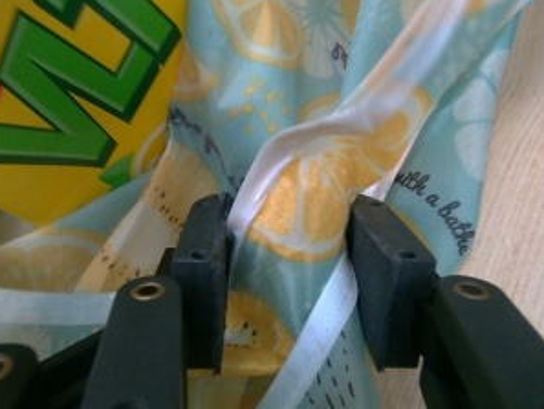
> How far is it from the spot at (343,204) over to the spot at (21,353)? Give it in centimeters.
6.8 cm.
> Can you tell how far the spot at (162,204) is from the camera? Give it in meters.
0.104 m.
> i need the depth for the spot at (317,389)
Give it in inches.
3.2 in.
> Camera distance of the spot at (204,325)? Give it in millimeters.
75 mm.
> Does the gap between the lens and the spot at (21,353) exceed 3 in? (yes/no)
No.
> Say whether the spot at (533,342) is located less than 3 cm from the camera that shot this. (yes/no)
No.
